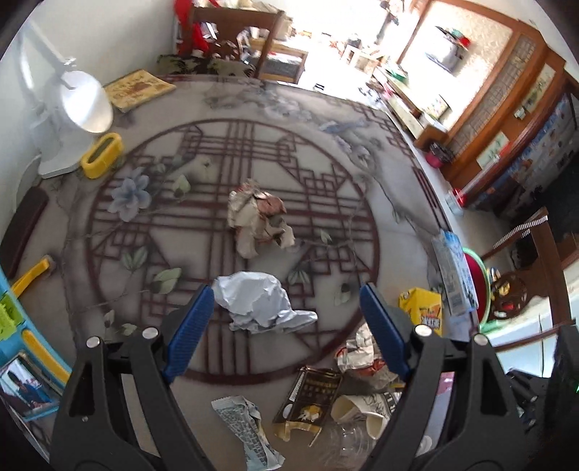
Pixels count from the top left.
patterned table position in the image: (362,152)
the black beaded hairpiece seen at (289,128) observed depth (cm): black beaded hairpiece not visible
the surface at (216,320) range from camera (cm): 21
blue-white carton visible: yep
